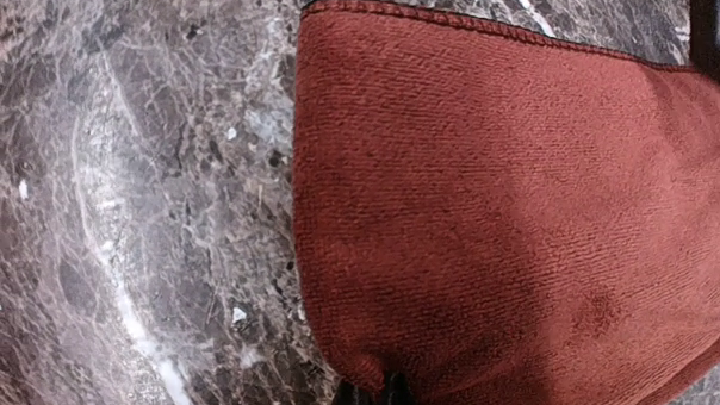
(1) Would you need to add to the rust-brown towel near (528, 209)'s x-coordinate to reach the centre's x?
A: no
B: yes
Solution: A
(2) From the viewpoint of someone looking out from the camera, is the rust-brown towel near (528, 209) on their right or left?
A: left
B: right
Solution: B
